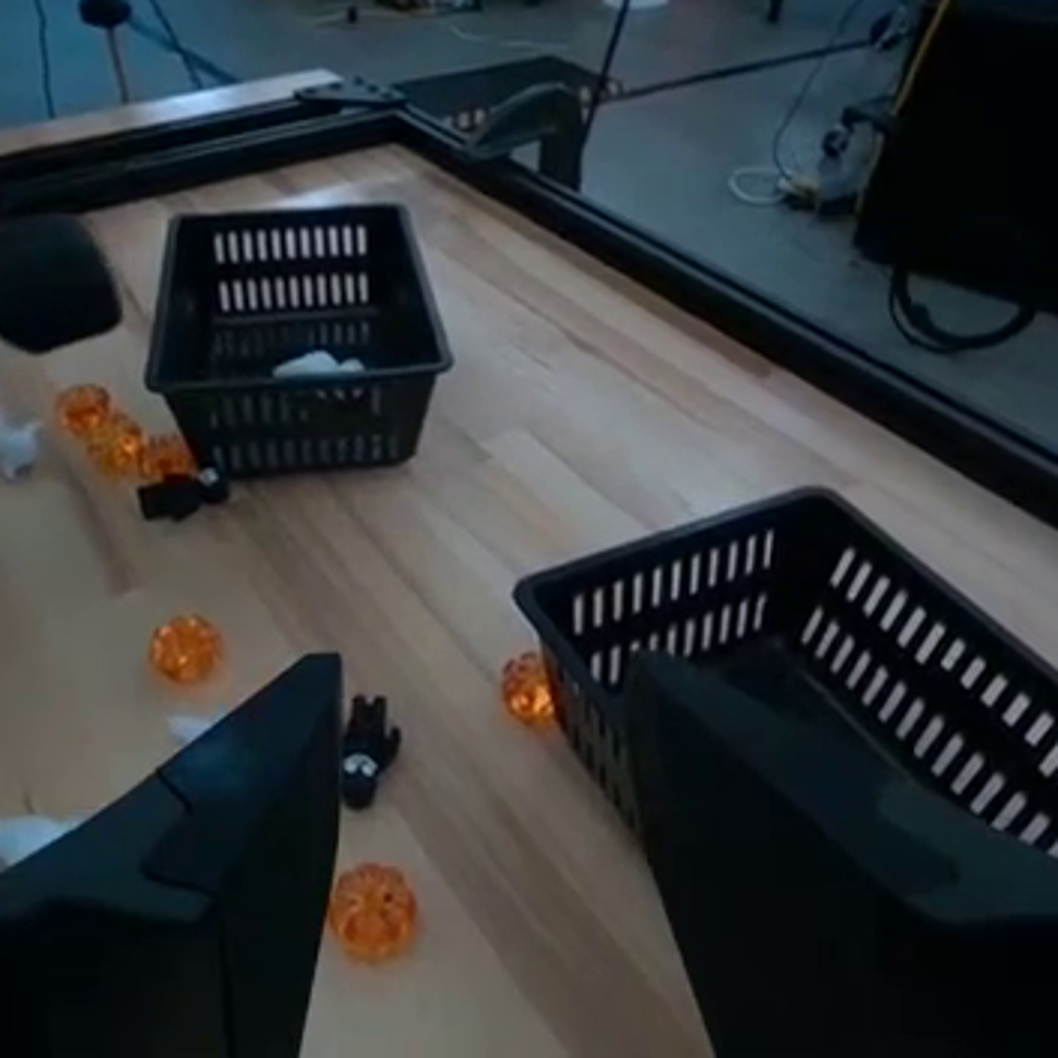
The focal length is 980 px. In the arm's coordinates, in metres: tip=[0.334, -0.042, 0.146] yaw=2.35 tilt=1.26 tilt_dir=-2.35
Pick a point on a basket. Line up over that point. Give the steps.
Basket: at (289, 283)
Going straight down, the gripper lands: below the image
Offset right in the image ≈ -0.065 m
Offset up in the image ≈ 0.350 m
Image right, in the arm's axes = (cos(yaw), sin(yaw)) = (cos(2.35), sin(2.35)) = (-0.703, 0.711)
Image up, in the arm's axes = (-sin(yaw), cos(yaw)) = (-0.711, -0.703)
Move = offset right × image right + offset up × image up = -0.065 × (-0.703, 0.711) + 0.350 × (-0.711, -0.703) = (-0.203, -0.292) m
Goal = tip + move = (0.334, -0.042) + (-0.203, -0.292) = (0.131, -0.334) m
Distance to move = √((-0.203)² + (-0.292)²) = 0.356 m
Lined up before moving (within 0.02 m)? 0.356 ≥ 0.02, so no
